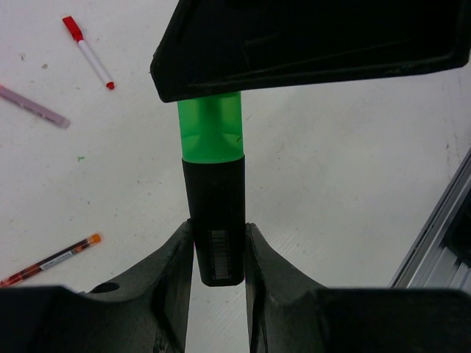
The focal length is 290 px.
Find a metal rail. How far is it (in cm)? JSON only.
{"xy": [433, 250], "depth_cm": 38.1}
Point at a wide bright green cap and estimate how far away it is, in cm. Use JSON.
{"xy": [211, 129], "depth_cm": 11.4}
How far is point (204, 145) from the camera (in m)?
0.116
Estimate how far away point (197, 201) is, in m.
0.127
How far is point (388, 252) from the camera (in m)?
0.369
